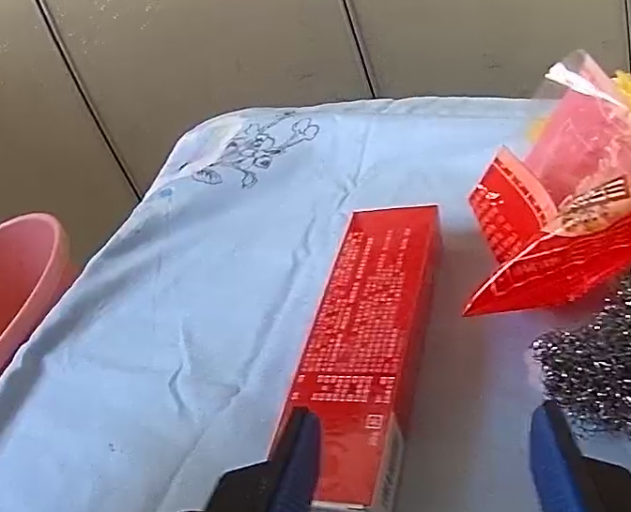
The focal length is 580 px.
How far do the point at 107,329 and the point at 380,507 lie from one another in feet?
0.65

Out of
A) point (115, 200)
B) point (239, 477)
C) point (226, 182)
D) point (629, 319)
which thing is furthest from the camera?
point (115, 200)

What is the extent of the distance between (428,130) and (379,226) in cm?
10.0

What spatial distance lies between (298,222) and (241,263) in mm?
38

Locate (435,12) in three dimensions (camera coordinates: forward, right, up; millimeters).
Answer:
(723, 151, 331)

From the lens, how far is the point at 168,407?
0.816 feet

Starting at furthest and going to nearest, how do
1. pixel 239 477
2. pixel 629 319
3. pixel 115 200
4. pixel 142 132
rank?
pixel 115 200 → pixel 142 132 → pixel 629 319 → pixel 239 477

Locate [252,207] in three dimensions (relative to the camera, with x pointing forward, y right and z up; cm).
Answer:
(34.3, -3.8, 2.9)

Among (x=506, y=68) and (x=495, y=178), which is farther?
(x=506, y=68)

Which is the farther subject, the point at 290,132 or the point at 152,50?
the point at 152,50

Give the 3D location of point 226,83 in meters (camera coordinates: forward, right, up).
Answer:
(0.786, -0.130, 0.240)

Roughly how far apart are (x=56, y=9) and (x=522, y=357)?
0.77 meters

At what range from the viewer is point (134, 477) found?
22.5cm

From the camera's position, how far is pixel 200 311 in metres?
0.29

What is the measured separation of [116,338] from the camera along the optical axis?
29.8cm

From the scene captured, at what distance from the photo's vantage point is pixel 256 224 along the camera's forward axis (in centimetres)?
32.9

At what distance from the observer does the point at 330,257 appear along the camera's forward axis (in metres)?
0.28

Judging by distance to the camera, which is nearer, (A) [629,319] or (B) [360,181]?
(A) [629,319]

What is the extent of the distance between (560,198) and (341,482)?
12.6 centimetres

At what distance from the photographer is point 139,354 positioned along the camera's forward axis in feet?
0.93

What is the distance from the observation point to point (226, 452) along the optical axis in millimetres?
219

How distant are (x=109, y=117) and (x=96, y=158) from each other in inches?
2.94

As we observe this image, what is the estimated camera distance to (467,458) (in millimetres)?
183
